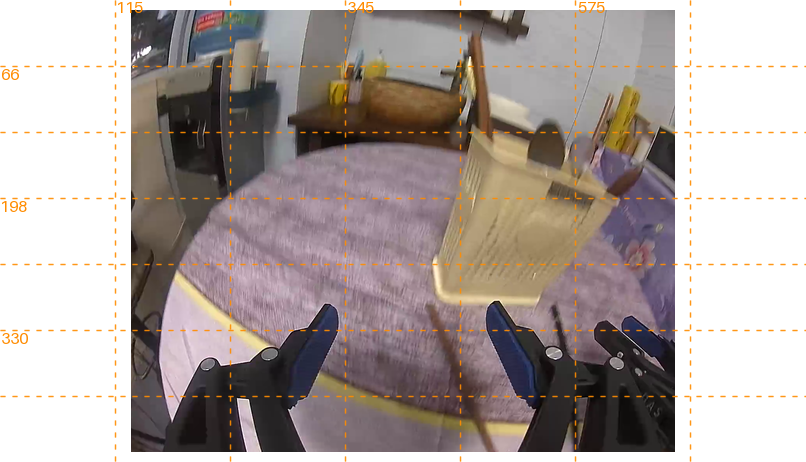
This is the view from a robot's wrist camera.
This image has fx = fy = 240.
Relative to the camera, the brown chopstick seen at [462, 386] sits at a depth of 16 cm.
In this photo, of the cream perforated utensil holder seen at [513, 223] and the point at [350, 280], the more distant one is the point at [350, 280].
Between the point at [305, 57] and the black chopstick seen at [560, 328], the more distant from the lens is the point at [305, 57].
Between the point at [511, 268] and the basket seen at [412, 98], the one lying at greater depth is the basket seen at [412, 98].
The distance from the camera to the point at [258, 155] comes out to 82 cm.
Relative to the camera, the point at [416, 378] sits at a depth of 16 cm.
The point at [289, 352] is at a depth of 7 cm.
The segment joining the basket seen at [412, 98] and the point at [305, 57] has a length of 43 cm.
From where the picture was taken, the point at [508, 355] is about 8 cm away.
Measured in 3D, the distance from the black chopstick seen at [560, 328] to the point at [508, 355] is 21 cm.
